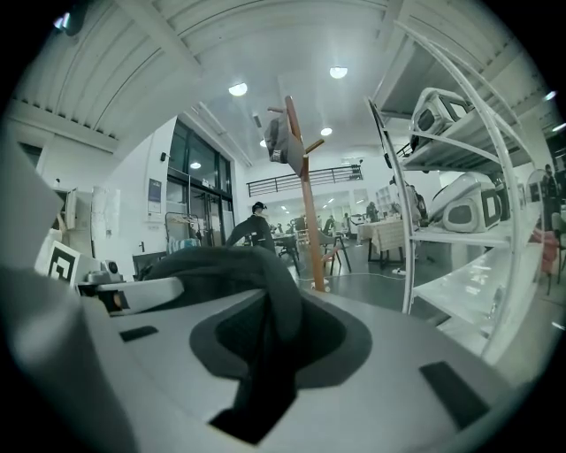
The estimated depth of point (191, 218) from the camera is 310.3 cm.
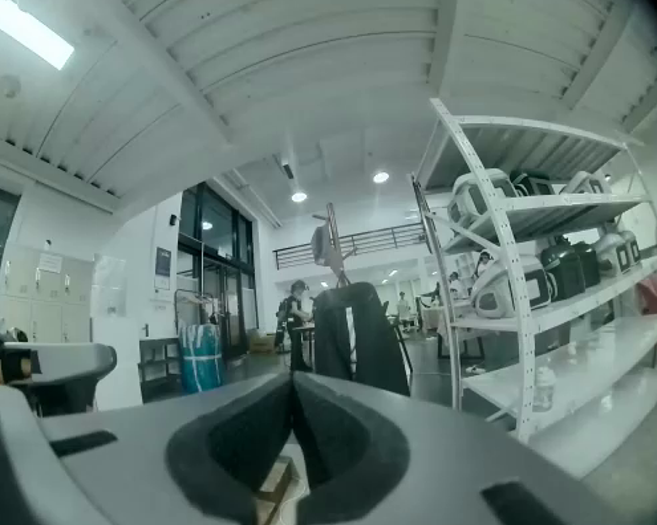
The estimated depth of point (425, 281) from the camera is 563.8 cm.
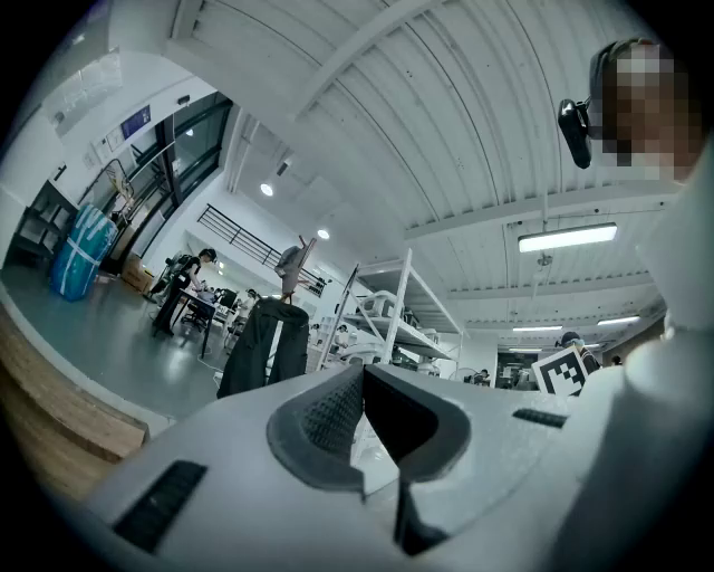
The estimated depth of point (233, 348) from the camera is 56.4 cm.
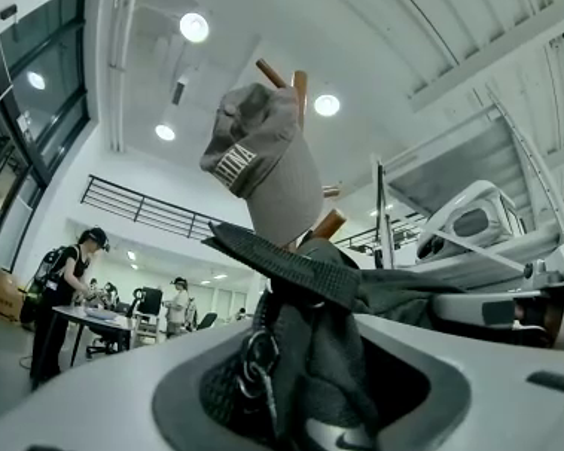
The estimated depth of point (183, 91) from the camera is 369.4 cm.
